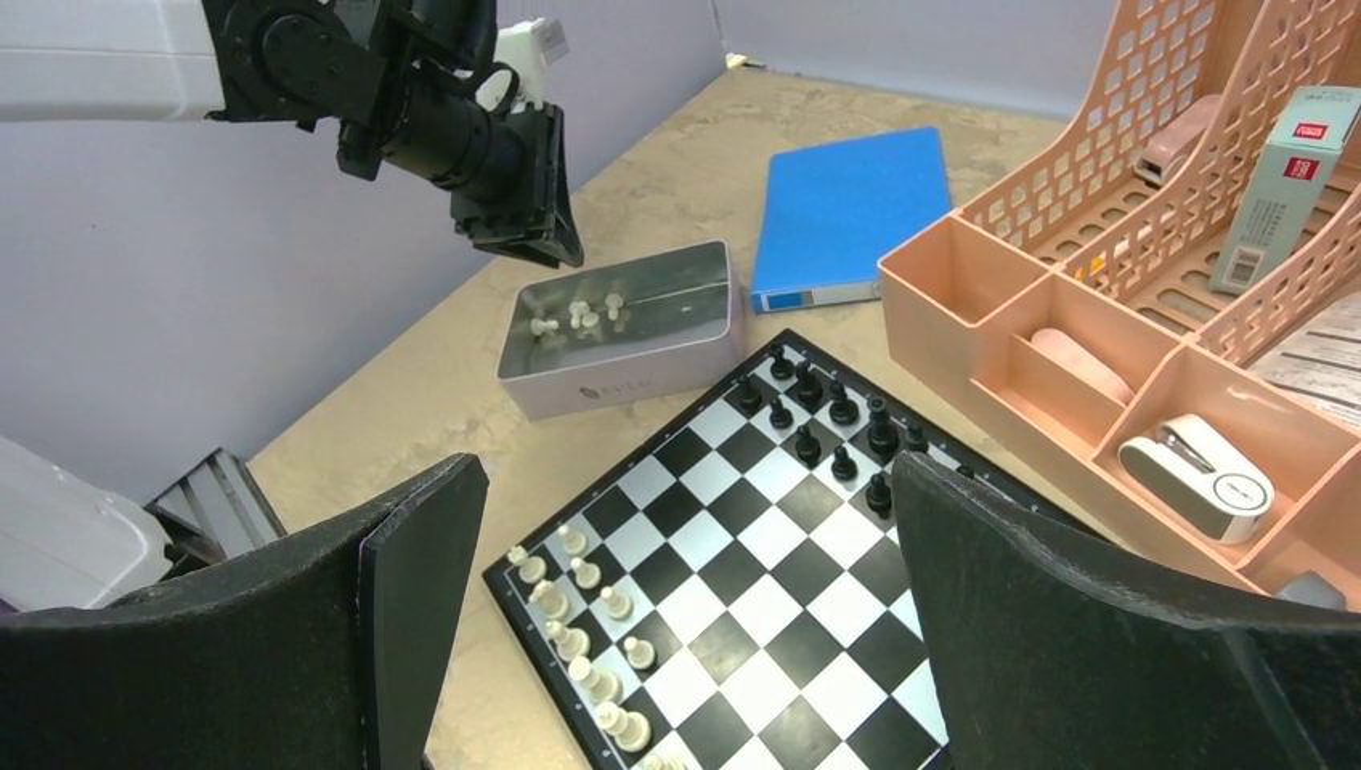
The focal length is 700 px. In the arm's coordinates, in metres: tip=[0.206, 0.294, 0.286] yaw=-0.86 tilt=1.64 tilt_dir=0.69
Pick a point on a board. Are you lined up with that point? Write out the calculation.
Board: at (748, 552)
Going straight down, the gripper lands: below the image
Offset right in the image ≈ -0.043 m
Offset up in the image ≈ 0.126 m
Image right, in the arm's axes = (cos(yaw), sin(yaw)) = (cos(-0.86), sin(-0.86)) = (0.652, -0.758)
Image up, in the arm's axes = (-sin(yaw), cos(yaw)) = (0.758, 0.652)
Move = offset right · image right + offset up · image up = -0.043 · (0.652, -0.758) + 0.126 · (0.758, 0.652) = (0.067, 0.115) m
Goal = tip + move = (0.206, 0.294) + (0.067, 0.115) = (0.273, 0.409) m
Distance to move = √(0.067² + 0.115²) = 0.133 m
Lined up (within 0.02 m)? 0.133 ≥ 0.02, so no
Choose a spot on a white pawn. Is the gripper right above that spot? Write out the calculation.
White pawn: at (602, 685)
Going straight down, the gripper lands: below the image
Offset right in the image ≈ -0.128 m
Offset up in the image ≈ 0.052 m
Image right, in the arm's axes = (cos(yaw), sin(yaw)) = (cos(-0.86), sin(-0.86)) = (0.652, -0.758)
Image up, in the arm's axes = (-sin(yaw), cos(yaw)) = (0.758, 0.652)
Move = offset right · image right + offset up · image up = -0.128 · (0.652, -0.758) + 0.052 · (0.758, 0.652) = (-0.044, 0.131) m
Goal = tip + move = (0.206, 0.294) + (-0.044, 0.131) = (0.162, 0.425) m
Distance to move = √((-0.044)² + 0.131²) = 0.138 m
Lined up (within 0.02 m)? 0.138 ≥ 0.02, so no
